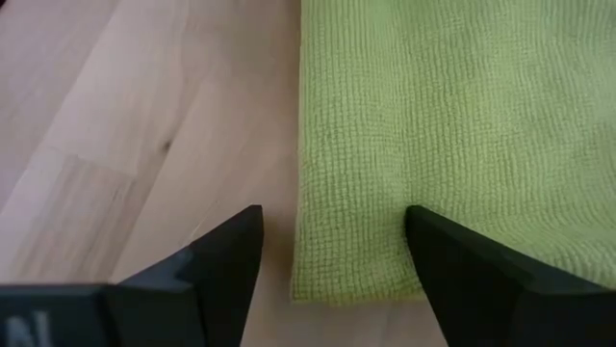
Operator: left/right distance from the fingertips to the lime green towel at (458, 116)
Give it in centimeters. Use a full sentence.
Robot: Lining my fingers up with the lime green towel at (458, 116) takes a sideways move of 4.4 centimeters to the right.
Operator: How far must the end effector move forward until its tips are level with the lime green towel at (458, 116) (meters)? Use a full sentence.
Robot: The lime green towel at (458, 116) lies ahead of the gripper tips, along the gripper axis, by 0.017 meters.
